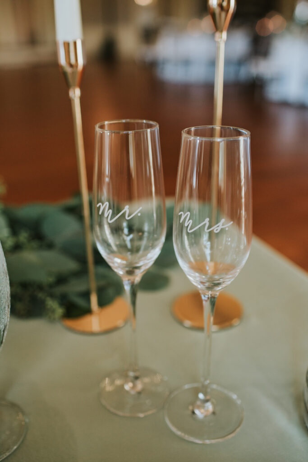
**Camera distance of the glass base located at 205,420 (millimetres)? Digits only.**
533

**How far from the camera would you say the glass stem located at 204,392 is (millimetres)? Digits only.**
537

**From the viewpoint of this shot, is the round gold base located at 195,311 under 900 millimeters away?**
yes

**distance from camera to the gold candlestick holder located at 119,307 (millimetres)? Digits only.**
686

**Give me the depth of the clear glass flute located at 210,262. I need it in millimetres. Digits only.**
495

